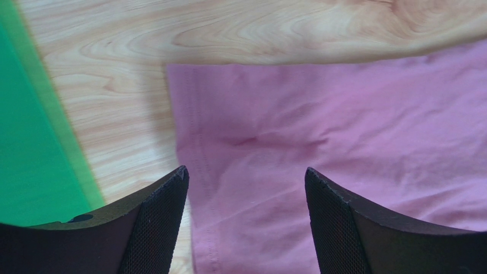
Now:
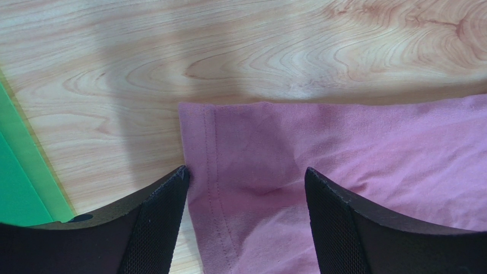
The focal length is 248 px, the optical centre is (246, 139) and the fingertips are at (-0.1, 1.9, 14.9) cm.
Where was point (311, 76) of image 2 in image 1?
[273, 45]
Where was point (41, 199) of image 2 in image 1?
[60, 145]
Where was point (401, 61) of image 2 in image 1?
[348, 32]
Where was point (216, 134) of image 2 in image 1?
[197, 92]
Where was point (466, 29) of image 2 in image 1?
[400, 6]
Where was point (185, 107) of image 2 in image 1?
[172, 69]
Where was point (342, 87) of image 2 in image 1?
[299, 54]
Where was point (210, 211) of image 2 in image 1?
[193, 156]
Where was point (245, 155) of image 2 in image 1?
[222, 110]
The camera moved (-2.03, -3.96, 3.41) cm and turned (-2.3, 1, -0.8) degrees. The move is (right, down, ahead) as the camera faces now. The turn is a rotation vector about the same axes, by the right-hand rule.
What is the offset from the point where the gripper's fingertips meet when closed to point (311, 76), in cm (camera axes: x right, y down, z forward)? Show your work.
In image 1: (273, 45)
Lens distortion: small
Corrected for the turn = (273, 45) rotated by (2.3, -1, 0.8) degrees = (270, 34)
Disparity in y = 34 - 76 = -42 px
Pixels from centre = 34 - 139 = -105 px
Depth = (focal length * move down - pixels from centre * move ahead) / disparity = (248 * (-3.96) - (-105) * 3.41) / (-42) = (-982.08 - (-358.05)) / (-42) = -624.03 / (-42) = 14.9 cm
Right of the camera = (x - centre x) * depth / focal length = (311 - 246) * 14.9 / 248 = 3.9 cm
Down from the camera = (y - centre y) * depth / focal length = (76 - 139) * 14.9 / 248 = -3.8 cm
Offset = (right, down, depth) - fingertips = (3.9, -3.8, 14.9) - (-0.1, 1.9, 14.9) = (4.0, -5.7, 0.0) cm
Is that point where the fingertips would close? no
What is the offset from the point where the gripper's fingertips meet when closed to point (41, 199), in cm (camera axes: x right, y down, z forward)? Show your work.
In image 1: (60, 145)
Lens distortion: small
Corrected for the turn = (60, 145) rotated by (2.3, -1, 0.8) degrees = (53, 132)
Disparity in y = 132 - 199 = -67 px
Pixels from centre = 132 - 139 = -7 px
Depth = (focal length * move down - pixels from centre * move ahead) / disparity = (248 * (-3.96) - (-7) * 3.41) / (-67) = (-982.08 - (-23.87)) / (-67) = -958.21 / (-67) = 14.3 cm
Right of the camera ~ -12.0 cm
Down from the camera ~ 3.5 cm
Offset = (right, down, depth) - fingertips = (-12.0, 3.5, 14.3) - (-0.1, 1.9, 14.9) = (-11.9, 1.6, -0.6) cm
Is that point where the fingertips would close? no
